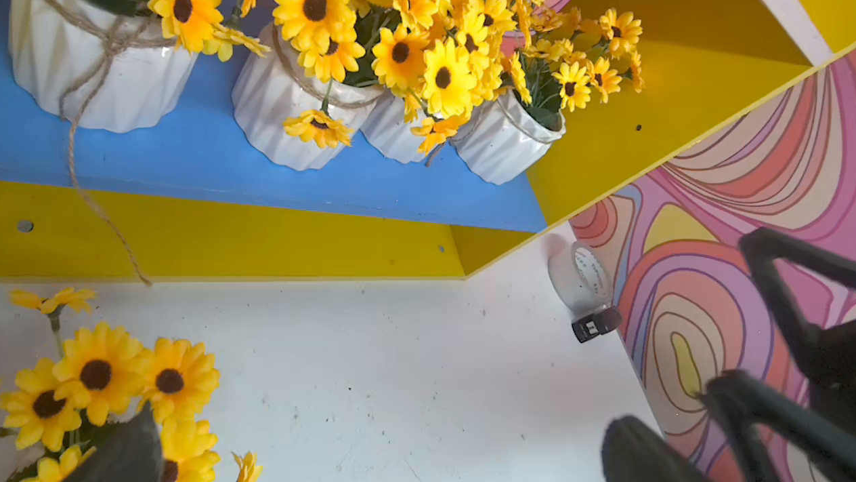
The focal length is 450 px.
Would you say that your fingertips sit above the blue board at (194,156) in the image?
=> no
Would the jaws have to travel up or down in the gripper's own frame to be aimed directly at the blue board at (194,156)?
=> down
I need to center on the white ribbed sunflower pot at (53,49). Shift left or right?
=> left
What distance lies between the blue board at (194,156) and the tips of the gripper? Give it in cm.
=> 23.4 cm
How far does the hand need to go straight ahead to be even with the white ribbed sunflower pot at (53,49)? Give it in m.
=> 0.158 m
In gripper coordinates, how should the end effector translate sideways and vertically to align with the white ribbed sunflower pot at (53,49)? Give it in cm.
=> 15.6 cm to the left, then 4.4 cm up
